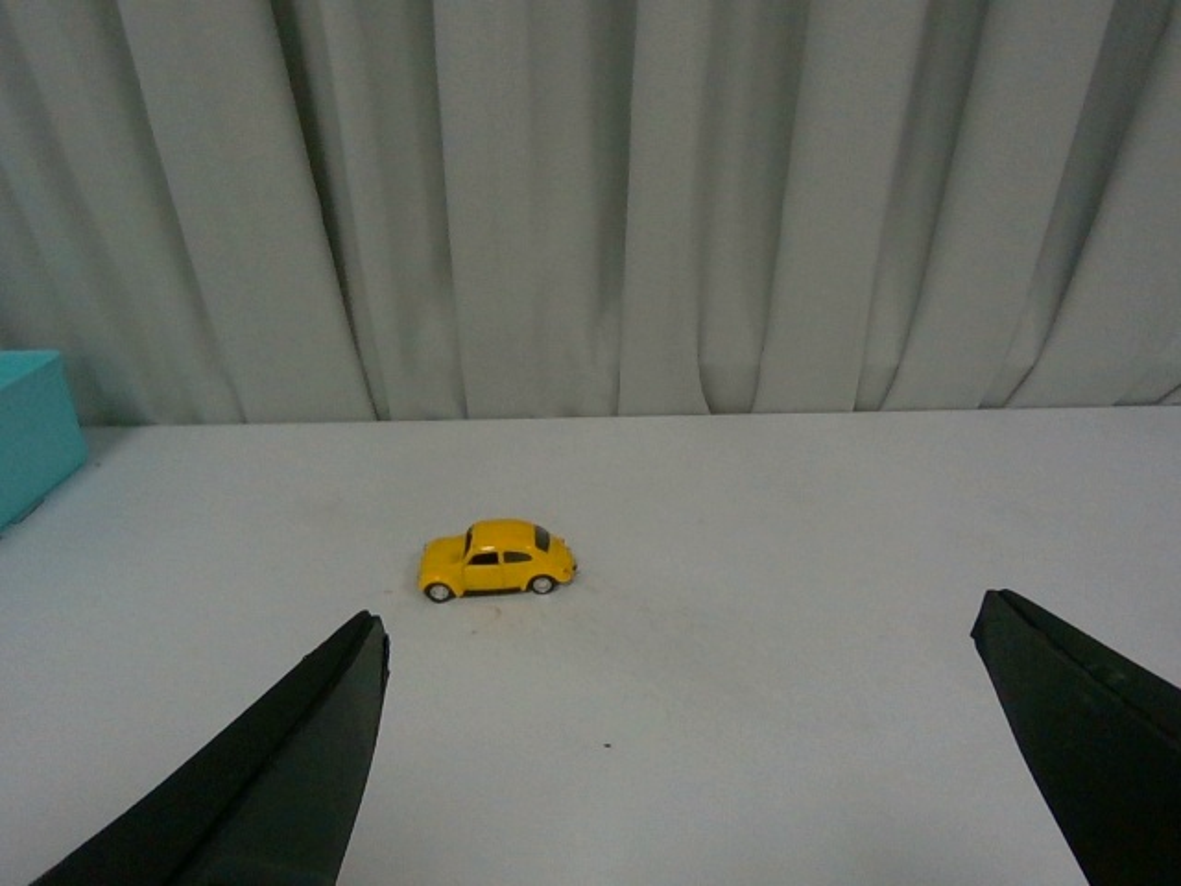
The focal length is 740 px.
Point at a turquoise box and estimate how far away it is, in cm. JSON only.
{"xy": [43, 447], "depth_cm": 60.6}
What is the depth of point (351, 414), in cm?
66.8
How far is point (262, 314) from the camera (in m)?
0.610
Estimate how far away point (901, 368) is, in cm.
64.9
